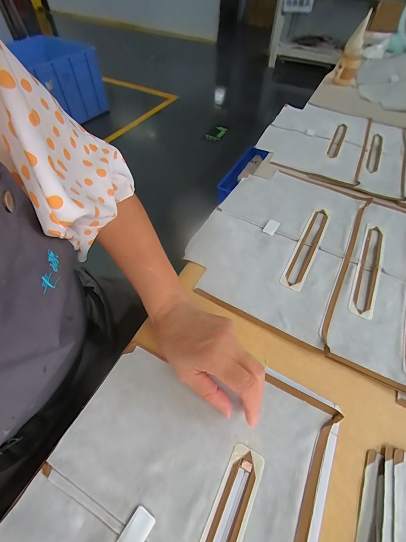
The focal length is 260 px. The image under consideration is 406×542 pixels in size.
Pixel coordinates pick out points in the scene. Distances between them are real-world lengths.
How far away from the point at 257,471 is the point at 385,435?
144 mm

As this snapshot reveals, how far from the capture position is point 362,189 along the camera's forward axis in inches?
20.24

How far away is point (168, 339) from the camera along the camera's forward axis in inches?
11.00

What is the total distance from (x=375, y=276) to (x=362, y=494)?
0.273 m

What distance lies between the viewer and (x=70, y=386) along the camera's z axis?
0.318m

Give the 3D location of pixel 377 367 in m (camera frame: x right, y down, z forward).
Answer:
(0.211, 0.116, 0.309)

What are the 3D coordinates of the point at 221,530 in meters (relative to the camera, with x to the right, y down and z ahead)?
(0.016, 0.228, 0.225)

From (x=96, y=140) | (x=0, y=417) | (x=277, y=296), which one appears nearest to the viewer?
(x=0, y=417)

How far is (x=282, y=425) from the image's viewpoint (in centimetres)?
27.2

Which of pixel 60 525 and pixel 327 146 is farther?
pixel 327 146

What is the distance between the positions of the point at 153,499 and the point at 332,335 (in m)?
0.264

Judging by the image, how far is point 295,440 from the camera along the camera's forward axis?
0.868ft

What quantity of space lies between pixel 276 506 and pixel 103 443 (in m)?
0.173

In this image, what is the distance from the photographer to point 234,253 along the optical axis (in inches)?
15.98

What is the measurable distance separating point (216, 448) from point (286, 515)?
79 millimetres

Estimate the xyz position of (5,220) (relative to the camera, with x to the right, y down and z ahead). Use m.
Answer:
(-0.139, -0.035, 0.181)

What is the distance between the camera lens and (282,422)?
0.273 meters

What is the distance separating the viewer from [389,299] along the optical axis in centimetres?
36.0

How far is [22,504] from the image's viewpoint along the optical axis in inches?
8.89

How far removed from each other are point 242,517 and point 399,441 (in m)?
0.180

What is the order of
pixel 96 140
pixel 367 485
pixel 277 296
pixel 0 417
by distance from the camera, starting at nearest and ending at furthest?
pixel 0 417 → pixel 367 485 → pixel 96 140 → pixel 277 296
